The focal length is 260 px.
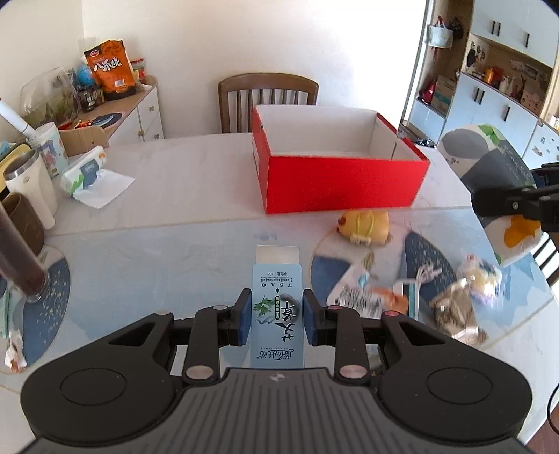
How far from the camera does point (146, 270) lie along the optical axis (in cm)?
31.7

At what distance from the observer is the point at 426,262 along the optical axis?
0.37 meters

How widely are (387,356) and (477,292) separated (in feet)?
1.14

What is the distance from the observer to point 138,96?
0.78 meters

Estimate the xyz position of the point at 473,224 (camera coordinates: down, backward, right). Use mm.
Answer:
(-3, -450, 425)

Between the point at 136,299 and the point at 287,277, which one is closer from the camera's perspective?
the point at 287,277

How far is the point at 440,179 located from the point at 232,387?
0.68 metres

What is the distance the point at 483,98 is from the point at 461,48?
59.5cm

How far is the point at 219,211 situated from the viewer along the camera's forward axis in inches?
16.28

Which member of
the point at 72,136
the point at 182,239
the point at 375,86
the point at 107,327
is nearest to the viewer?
the point at 107,327

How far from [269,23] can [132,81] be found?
636 millimetres

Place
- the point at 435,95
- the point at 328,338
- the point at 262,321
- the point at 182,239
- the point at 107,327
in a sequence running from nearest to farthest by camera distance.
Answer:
the point at 328,338
the point at 262,321
the point at 107,327
the point at 182,239
the point at 435,95

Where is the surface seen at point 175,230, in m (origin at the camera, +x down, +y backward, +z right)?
(0.007, -0.374, -0.161)

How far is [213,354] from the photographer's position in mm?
66

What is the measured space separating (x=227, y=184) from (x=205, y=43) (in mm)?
867

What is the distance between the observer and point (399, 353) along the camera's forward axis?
0.06 m

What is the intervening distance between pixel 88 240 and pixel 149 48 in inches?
37.91

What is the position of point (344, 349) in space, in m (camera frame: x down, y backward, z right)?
(0.037, -0.069, 0.019)

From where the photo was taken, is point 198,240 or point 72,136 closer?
point 198,240

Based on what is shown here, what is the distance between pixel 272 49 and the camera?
965 mm

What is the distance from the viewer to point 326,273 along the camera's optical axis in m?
0.34

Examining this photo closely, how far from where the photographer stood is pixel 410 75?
995 millimetres

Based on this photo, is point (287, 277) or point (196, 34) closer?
point (287, 277)
